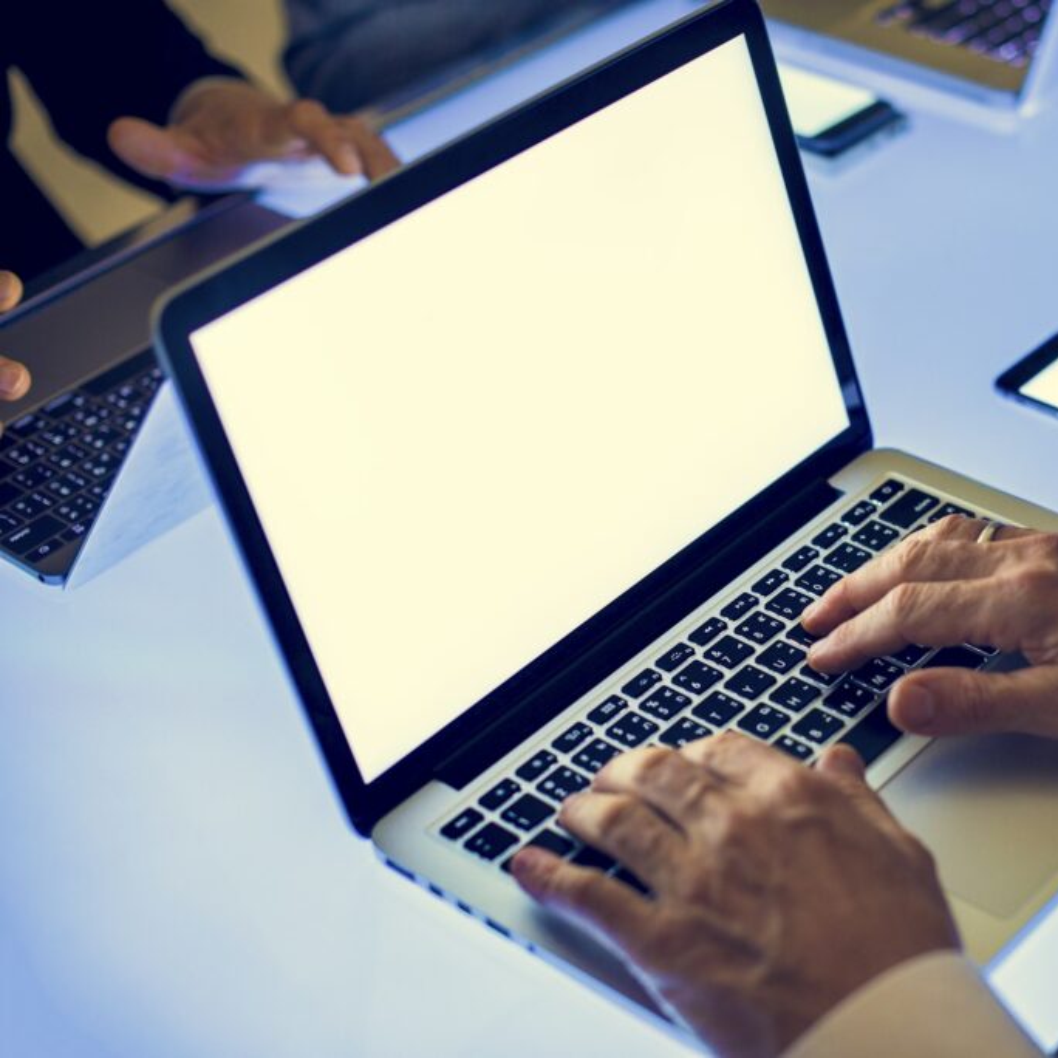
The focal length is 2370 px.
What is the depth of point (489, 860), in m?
0.774
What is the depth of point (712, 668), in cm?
83.7
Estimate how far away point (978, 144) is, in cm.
118.9
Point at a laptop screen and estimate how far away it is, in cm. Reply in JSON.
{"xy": [528, 399], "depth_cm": 81.8}
